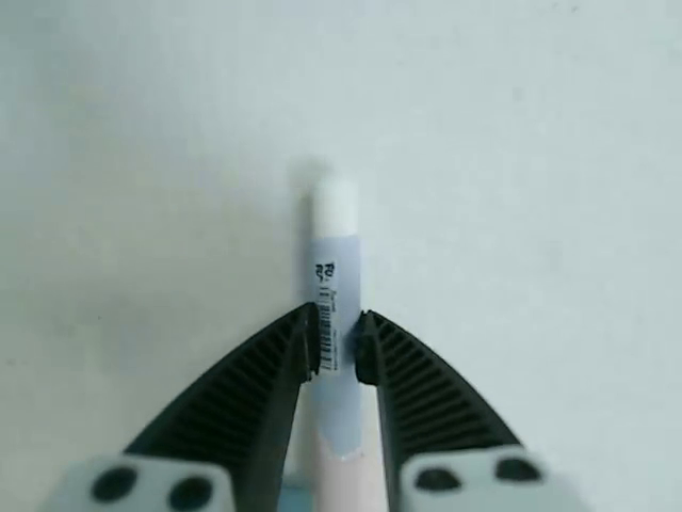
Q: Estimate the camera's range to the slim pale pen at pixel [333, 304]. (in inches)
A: 5.3 in
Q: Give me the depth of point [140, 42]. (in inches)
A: 4.8 in
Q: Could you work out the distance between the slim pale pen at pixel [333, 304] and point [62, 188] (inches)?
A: 3.1 in
